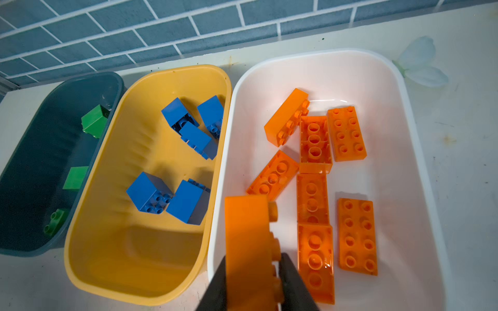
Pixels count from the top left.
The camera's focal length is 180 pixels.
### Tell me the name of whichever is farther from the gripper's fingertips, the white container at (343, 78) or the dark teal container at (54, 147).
the dark teal container

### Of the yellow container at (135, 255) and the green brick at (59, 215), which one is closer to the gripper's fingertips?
the yellow container

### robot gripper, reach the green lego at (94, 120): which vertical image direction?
up

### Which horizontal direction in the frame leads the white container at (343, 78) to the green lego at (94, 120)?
left

